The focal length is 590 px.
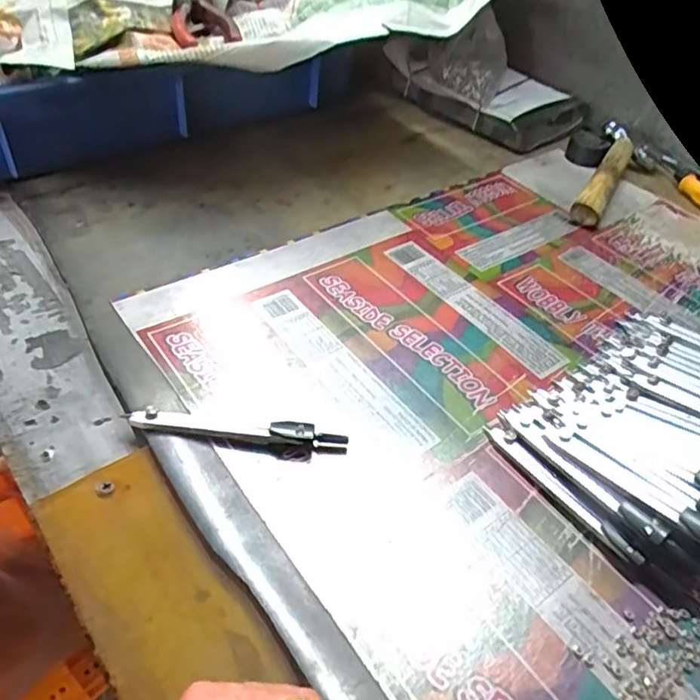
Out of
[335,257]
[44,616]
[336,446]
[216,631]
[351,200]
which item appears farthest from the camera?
[44,616]

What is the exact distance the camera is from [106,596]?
0.813ft

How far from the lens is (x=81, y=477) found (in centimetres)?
29.0

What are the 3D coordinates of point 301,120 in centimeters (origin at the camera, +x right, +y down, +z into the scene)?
(-4.9, -23.3, 59.9)

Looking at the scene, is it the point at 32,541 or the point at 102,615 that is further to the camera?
the point at 32,541

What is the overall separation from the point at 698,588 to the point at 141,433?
0.28m

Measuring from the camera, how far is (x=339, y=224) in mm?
469

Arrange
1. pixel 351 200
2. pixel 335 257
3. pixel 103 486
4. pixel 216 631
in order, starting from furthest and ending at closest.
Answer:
pixel 351 200
pixel 335 257
pixel 103 486
pixel 216 631

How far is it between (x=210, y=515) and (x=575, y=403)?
0.666 feet

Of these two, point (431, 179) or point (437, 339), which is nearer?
point (437, 339)

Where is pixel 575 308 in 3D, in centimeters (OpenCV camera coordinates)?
(15.8, -2.9, 41.2)

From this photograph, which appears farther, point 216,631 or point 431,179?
point 431,179

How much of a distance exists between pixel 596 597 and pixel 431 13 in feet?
1.42

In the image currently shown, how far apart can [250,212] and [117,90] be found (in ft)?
0.44

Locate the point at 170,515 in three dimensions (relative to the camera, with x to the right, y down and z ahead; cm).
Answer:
(-8.4, 7.7, 27.5)

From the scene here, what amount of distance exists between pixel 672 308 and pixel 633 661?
261 mm

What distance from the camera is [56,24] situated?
18.34 inches

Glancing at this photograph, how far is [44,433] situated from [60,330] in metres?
0.08

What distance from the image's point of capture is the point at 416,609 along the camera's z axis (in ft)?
0.82

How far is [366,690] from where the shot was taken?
225mm

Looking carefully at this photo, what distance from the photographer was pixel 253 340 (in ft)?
1.20

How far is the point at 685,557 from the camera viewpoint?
0.870 feet

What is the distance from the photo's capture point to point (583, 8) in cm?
58.5
